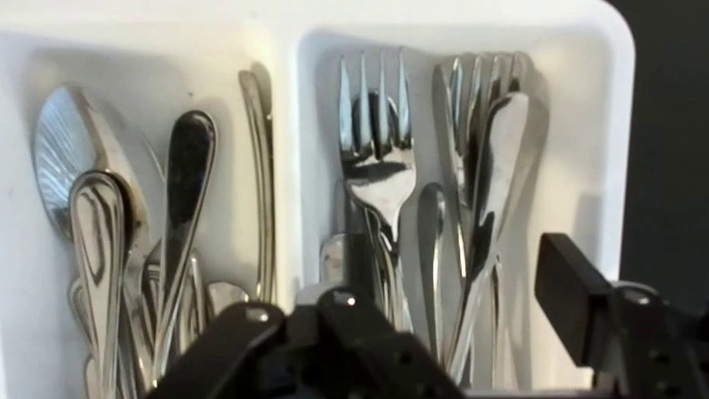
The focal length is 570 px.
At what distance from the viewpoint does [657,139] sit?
8.32 inches

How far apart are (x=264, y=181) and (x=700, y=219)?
165 millimetres

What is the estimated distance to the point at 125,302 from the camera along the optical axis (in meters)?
0.20

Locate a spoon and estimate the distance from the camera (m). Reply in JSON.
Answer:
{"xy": [60, 142], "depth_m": 0.179}

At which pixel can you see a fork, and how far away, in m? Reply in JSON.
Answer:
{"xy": [382, 169], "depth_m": 0.195}

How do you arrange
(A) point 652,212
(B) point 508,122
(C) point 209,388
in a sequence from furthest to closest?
(A) point 652,212, (B) point 508,122, (C) point 209,388

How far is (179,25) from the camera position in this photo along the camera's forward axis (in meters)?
0.16

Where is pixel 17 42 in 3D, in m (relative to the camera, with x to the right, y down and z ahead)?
(-0.097, -0.045, 0.166)

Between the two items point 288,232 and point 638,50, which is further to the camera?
point 638,50

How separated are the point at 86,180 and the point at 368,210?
0.09 m

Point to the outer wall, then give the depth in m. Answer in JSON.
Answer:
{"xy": [616, 169], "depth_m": 0.166}

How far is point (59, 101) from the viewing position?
175 millimetres

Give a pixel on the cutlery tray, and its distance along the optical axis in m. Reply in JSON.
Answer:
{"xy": [446, 8], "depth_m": 0.158}

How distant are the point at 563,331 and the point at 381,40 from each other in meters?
0.10

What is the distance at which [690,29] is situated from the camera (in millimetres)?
206

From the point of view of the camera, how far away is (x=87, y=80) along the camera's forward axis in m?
0.19

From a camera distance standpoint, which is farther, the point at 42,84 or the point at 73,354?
the point at 73,354

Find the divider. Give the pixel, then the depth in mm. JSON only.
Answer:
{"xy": [285, 130], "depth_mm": 162}

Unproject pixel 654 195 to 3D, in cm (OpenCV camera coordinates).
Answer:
(11.3, -0.1, 21.4)

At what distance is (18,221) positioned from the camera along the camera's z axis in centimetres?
17.8

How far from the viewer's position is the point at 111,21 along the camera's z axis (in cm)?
15.6

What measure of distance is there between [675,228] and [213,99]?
7.00 inches
